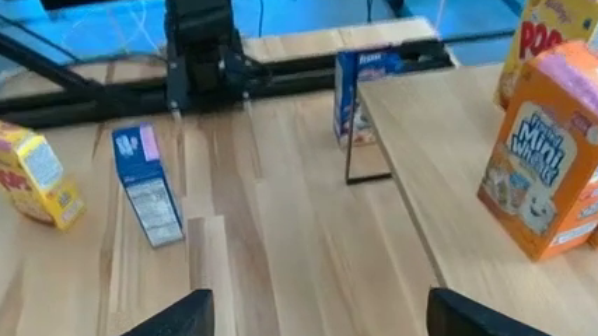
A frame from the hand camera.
I need to know whether the yellow box @ [590, 9] is less than 420 mm from the hand's fingertips. Reply YES or NO.
Answer: YES
What distance separates the blue cereal box @ [136, 150] from the camera? (Unit: mm) A rough figure will do.
Answer: 453 mm
Compared with the jaws, is the blue cereal box @ [136, 150] on the left or the right?
Answer: left
